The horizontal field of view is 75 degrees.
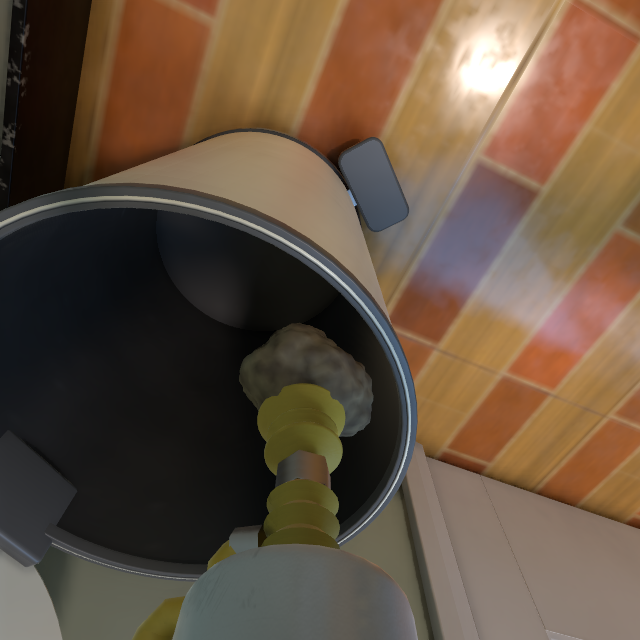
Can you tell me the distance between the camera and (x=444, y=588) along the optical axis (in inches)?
18.29

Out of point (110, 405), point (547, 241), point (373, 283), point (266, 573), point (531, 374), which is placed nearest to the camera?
point (266, 573)

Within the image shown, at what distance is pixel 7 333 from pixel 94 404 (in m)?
0.095

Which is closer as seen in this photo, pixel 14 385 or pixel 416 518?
pixel 14 385

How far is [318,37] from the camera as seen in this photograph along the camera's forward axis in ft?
1.385

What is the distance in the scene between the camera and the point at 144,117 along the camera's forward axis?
456mm

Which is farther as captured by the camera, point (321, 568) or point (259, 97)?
point (259, 97)

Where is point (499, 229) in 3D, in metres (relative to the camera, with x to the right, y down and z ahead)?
(0.220, -0.111, 0.514)

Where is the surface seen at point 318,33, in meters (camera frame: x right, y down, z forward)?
(-0.002, -0.287, 0.421)

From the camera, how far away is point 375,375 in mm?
301

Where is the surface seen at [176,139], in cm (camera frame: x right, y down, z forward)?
(-16.0, -20.1, 46.7)

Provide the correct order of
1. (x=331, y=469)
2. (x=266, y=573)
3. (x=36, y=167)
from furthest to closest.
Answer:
(x=36, y=167)
(x=331, y=469)
(x=266, y=573)

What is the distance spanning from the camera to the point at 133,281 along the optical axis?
42.9 cm

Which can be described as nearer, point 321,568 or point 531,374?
point 321,568

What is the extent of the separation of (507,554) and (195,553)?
1.559 ft

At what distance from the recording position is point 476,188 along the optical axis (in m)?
0.491

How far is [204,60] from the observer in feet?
1.416

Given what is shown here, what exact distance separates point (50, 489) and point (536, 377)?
603mm

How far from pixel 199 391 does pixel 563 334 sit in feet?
1.607

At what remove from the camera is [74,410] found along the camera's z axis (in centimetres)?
30.8

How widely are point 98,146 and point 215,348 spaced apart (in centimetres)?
26.1

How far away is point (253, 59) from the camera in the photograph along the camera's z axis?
43.1 cm

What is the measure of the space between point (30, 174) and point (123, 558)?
0.371 meters
